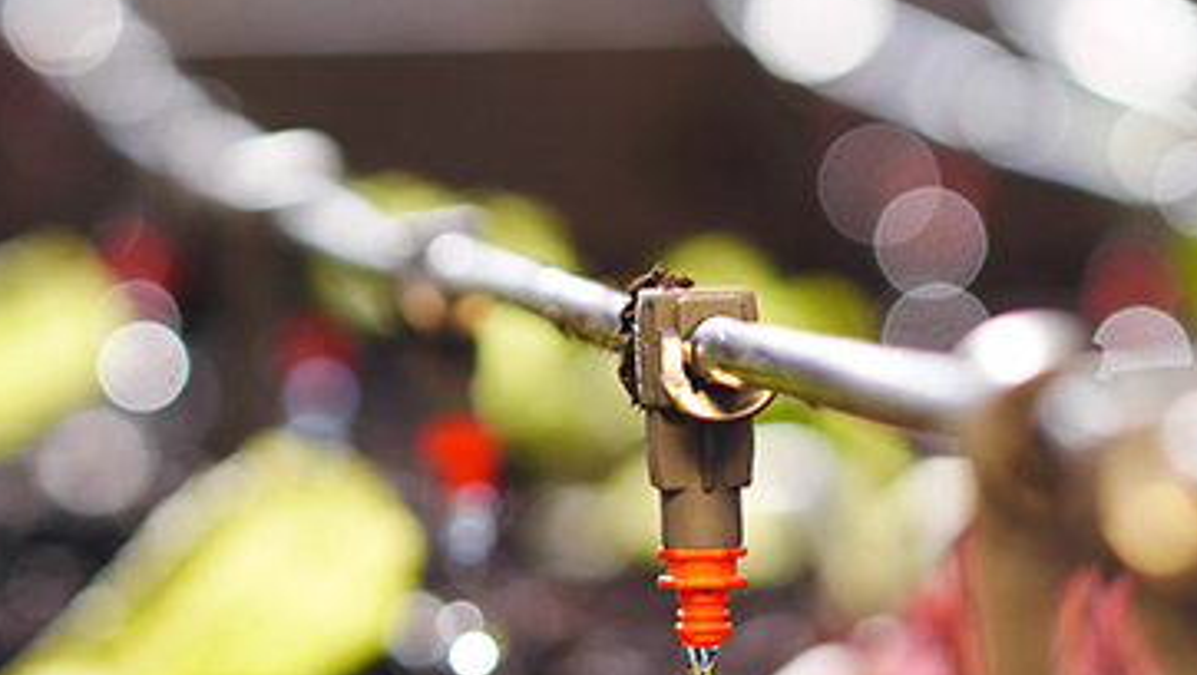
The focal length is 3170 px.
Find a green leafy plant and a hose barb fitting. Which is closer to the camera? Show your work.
Green leafy plant: at (183, 627), depth ≈ 36.8 cm
Hose barb fitting: at (692, 445), depth ≈ 24.8 cm
Compare the depths: 24.8 < 36.8
Closer: hose barb fitting
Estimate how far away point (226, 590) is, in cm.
36.8
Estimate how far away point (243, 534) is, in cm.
36.9
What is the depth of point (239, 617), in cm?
36.4
